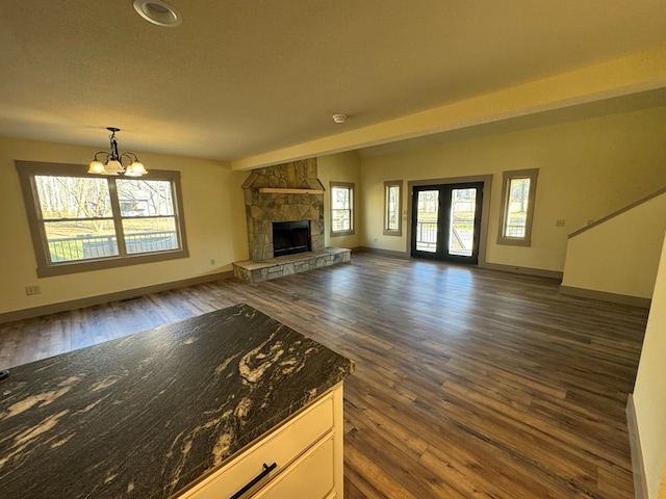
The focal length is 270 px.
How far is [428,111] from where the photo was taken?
2.69 metres

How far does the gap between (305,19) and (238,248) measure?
5.05 m

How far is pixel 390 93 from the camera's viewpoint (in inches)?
88.9

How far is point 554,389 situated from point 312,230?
5429 millimetres

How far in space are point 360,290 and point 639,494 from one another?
351cm

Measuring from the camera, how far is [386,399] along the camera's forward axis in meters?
2.11

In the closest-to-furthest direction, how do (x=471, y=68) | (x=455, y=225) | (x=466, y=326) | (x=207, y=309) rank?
(x=471, y=68), (x=466, y=326), (x=207, y=309), (x=455, y=225)

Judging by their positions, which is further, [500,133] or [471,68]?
[500,133]

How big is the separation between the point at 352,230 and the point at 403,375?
235 inches

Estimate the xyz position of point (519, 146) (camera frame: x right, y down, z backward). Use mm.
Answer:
(3671, -2035, -5246)

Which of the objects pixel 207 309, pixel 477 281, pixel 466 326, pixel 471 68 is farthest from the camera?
pixel 477 281

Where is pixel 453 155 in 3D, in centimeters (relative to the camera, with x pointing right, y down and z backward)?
(276, -216, -612)

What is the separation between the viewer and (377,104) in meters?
2.51

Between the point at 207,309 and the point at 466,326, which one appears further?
the point at 207,309

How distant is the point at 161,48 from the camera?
157 cm

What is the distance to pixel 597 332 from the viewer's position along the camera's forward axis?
3.03 meters

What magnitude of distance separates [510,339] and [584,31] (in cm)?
269

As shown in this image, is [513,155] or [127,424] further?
[513,155]

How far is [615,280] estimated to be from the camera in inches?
151

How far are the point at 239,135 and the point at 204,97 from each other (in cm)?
123

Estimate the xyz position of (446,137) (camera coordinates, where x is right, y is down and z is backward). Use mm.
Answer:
(2551, -2505, -5977)

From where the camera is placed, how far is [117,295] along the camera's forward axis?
4.45m

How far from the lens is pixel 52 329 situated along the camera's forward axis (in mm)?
3453
